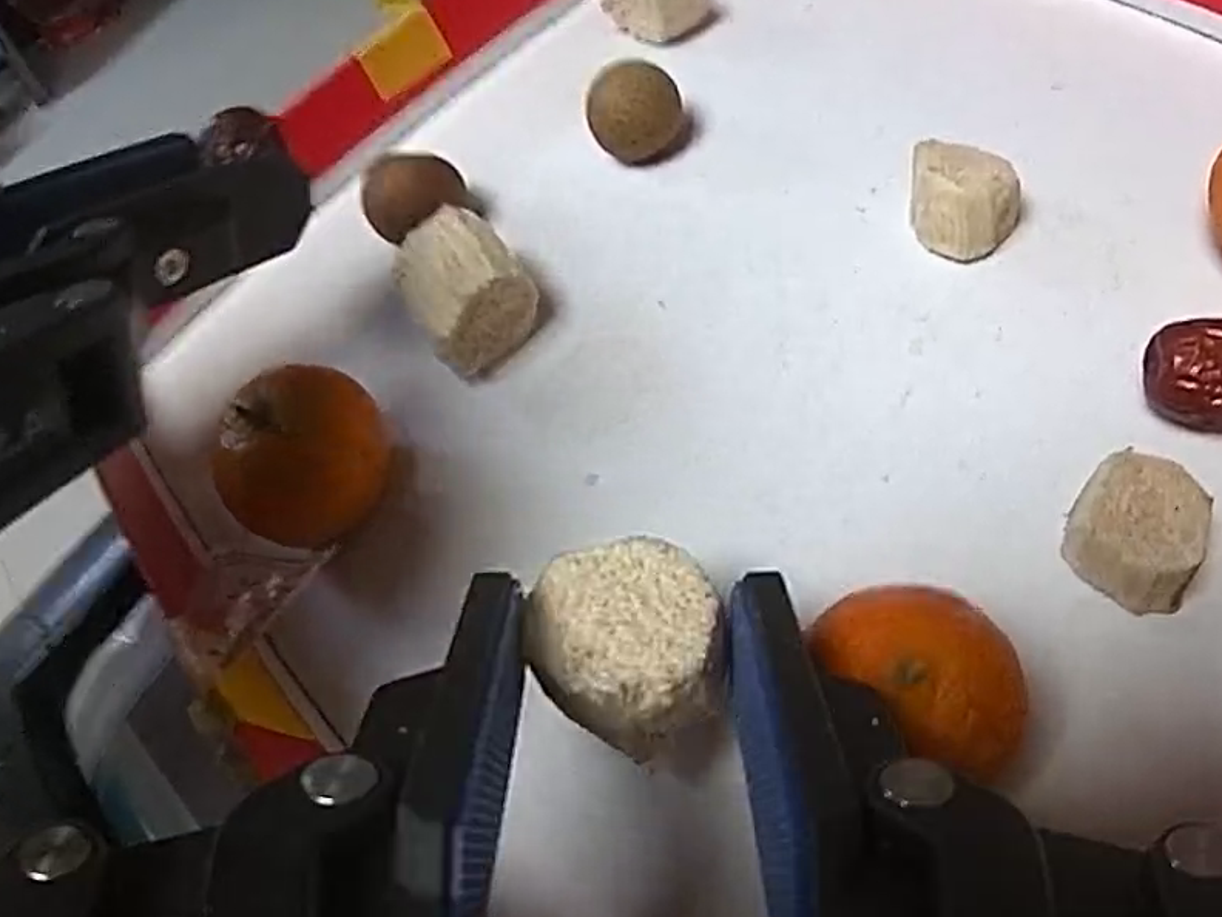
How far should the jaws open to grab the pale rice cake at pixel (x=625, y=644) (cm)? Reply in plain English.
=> The pale rice cake at pixel (x=625, y=644) is roughly 2.9 cm across.
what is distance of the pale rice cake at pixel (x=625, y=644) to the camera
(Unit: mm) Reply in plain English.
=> Along the camera's viewing axis, the pale rice cake at pixel (x=625, y=644) is 115 mm out.
